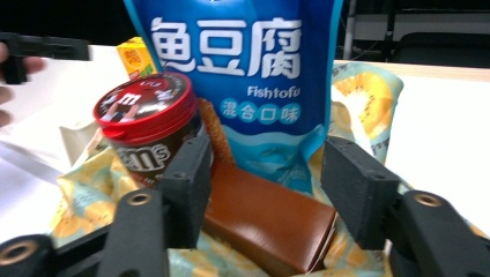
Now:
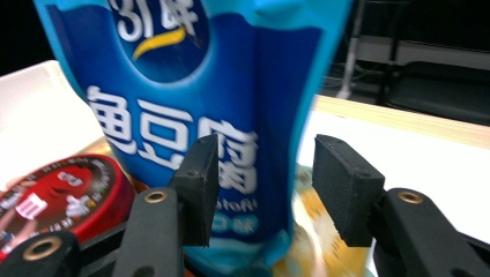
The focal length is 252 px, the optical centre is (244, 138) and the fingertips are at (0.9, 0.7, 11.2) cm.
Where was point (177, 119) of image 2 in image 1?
[233, 28]
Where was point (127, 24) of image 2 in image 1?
out of view
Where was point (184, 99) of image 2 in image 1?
[239, 9]
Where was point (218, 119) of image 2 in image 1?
[270, 18]
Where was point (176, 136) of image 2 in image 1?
[232, 43]
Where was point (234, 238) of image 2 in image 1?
[280, 131]
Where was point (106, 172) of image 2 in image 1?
[178, 78]
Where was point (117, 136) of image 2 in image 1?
[177, 59]
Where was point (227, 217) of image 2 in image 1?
[276, 106]
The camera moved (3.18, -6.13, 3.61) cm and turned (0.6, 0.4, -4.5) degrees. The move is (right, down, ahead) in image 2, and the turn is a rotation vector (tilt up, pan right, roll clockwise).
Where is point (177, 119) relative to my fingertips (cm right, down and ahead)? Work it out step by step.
Same point in image 1: (233, 28)
Lens distortion: small
With the camera's turn undone = (233, 28) rotated by (-0.6, -0.4, 4.5) degrees = (240, 31)
Parallax in y = 31 - 119 = -88 px
Pixels from centre = 31 - 138 = -107 px
Depth = (focal length × move down - pixels from centre × move ahead) / parallax = (252 × (-6.13) - (-107) × 3.61) / (-88) = (-1544.76 - (-386.27)) / (-88) = -1158.49 / (-88) = 13.2 cm
Right of the camera = (x - centre x) × depth / focal length = (177 - 244) × 13.2 / 252 = -3.5 cm
Down from the camera = (y - centre y) × depth / focal length = (119 - 138) × 13.2 / 252 = -1.0 cm
Offset = (right, down, depth) - fingertips = (-3.5, -1.0, 13.2) - (0.9, 0.7, 11.2) = (-4.4, -1.7, 2.0) cm
If I closed now, would that point be between the fingertips? no
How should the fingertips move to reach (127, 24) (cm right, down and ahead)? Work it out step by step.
Same point in image 1: out of view, so can't triangulate
Estimated depth ≈ 12.6 cm
Right of the camera = (x - centre x) × depth / focal length = (127 - 244) × 12.6 / 252 = -5.9 cm
Down from the camera = (y - centre y) × depth / focal length = (24 - 138) × 12.6 / 252 = -5.7 cm
Offset = (right, down, depth) - fingertips = (-5.9, -5.7, 12.6) - (0.9, 0.7, 11.2) = (-6.8, -6.4, 1.4) cm
If I closed now, would that point be between the fingertips? no
